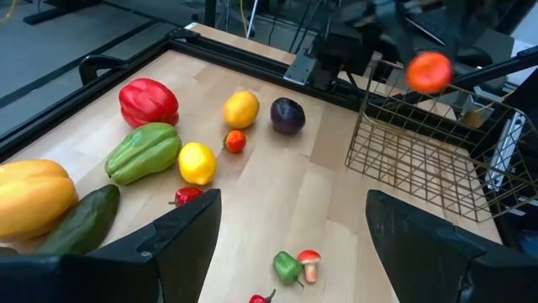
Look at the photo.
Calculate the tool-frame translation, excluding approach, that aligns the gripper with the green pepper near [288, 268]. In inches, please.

right by 0.3 in; down by 6.7 in

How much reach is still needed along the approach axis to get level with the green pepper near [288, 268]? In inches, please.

about 5.9 in

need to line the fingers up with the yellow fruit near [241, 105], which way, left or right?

left

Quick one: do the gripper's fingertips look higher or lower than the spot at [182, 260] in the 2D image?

higher

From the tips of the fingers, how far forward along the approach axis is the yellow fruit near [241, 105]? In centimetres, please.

about 37.2 cm

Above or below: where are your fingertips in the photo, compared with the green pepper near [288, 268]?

above

